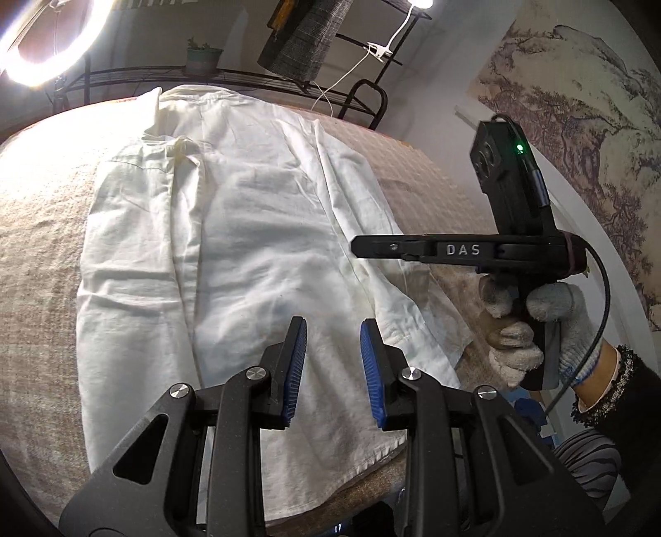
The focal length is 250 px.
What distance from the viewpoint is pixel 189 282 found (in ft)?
0.534

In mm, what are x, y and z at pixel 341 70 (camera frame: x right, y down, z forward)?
(67, -1147, 1221)

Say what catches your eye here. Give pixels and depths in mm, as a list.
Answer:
- white shirt (248, 248): 203 mm

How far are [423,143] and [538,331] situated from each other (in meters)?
1.360

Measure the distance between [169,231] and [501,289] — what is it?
0.822 ft

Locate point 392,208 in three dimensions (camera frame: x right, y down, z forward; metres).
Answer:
(0.094, -0.081, 0.376)

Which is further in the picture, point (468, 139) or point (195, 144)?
point (468, 139)

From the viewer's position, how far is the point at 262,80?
0.902 meters

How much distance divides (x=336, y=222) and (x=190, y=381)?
202 millimetres

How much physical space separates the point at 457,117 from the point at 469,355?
122.1 centimetres

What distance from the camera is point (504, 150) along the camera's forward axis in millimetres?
111

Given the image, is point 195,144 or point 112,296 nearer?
point 112,296

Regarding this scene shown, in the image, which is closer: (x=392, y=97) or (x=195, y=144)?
(x=195, y=144)

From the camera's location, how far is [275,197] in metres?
0.253

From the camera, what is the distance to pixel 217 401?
0.067 m

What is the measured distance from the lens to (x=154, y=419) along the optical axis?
52 mm

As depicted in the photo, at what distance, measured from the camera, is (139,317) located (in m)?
0.131

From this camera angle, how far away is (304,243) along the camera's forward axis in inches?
9.11
